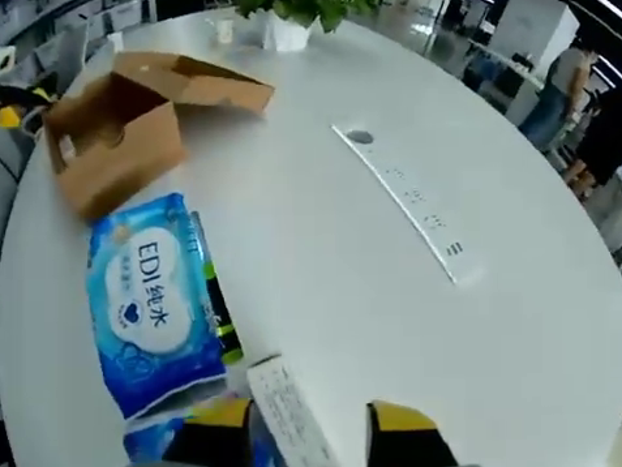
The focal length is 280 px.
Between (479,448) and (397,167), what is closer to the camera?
(479,448)

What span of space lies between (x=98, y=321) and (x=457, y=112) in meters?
0.731

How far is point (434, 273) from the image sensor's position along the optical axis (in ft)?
0.892

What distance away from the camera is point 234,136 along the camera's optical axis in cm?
36.3

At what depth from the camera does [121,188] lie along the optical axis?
0.268 metres

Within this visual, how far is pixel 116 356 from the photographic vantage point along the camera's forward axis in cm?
15.7

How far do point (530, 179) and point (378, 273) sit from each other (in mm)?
476

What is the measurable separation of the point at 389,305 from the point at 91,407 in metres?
0.300

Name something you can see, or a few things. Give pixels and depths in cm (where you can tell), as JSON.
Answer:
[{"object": "round white table", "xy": [337, 265], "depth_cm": 26.3}, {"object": "box", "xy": [121, 128]}, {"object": "long white strip", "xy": [408, 200], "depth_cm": 33.0}, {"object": "white carton", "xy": [297, 454], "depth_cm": 11.8}, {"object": "large blue wipes pack", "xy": [148, 317], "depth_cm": 17.6}]

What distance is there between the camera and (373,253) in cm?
27.6

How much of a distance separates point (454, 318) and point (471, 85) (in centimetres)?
384.8

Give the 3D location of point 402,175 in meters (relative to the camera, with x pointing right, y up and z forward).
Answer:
(0.123, 0.082, 0.356)

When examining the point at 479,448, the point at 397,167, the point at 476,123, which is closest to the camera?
the point at 479,448

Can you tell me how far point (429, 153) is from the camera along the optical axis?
0.403 metres

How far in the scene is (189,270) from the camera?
0.204 metres

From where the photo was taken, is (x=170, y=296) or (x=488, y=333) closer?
(x=170, y=296)

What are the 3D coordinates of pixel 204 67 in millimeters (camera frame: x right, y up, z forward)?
(-195, 322, 421)

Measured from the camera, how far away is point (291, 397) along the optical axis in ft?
0.457
